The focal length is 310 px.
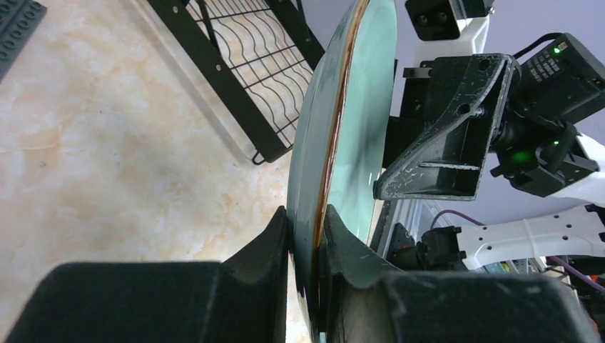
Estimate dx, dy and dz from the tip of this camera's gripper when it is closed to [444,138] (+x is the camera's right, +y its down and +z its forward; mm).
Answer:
(92, -42, 59)

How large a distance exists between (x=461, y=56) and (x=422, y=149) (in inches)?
3.37

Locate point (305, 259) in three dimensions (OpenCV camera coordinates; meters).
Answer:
(-0.001, 0.033, 0.115)

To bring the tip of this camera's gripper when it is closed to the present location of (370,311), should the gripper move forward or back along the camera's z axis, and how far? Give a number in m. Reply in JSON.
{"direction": "back", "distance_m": 0.107}

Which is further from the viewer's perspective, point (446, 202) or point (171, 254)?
point (446, 202)

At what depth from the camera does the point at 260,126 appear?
0.447 m

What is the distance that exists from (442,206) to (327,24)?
23.29 inches

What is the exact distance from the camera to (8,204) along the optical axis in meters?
0.276

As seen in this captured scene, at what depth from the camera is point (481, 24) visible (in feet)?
0.785

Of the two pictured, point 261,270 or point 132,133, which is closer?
point 261,270

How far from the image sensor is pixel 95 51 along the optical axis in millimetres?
381

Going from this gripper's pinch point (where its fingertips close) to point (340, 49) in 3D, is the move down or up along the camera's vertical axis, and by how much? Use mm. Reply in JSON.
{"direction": "up", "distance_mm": 67}

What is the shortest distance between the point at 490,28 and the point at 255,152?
52.8 cm

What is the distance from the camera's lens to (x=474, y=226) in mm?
544

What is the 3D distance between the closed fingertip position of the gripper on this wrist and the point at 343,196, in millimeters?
36

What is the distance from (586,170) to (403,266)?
1.199ft

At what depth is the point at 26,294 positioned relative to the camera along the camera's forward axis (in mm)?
263

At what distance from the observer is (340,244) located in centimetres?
9.4

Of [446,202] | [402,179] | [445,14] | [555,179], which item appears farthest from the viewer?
[446,202]

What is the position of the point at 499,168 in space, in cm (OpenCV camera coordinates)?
(20.2, -0.3, 32.2)

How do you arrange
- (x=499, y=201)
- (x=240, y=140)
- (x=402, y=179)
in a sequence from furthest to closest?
(x=499, y=201), (x=240, y=140), (x=402, y=179)

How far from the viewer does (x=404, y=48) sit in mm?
691

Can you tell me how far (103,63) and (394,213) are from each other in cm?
62.1

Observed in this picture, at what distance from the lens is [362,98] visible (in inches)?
6.74

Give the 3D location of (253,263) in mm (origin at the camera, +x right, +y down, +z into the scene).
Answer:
(-14, 24, 81)

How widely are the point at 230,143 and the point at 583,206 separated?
543 millimetres

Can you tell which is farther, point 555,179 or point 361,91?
point 555,179
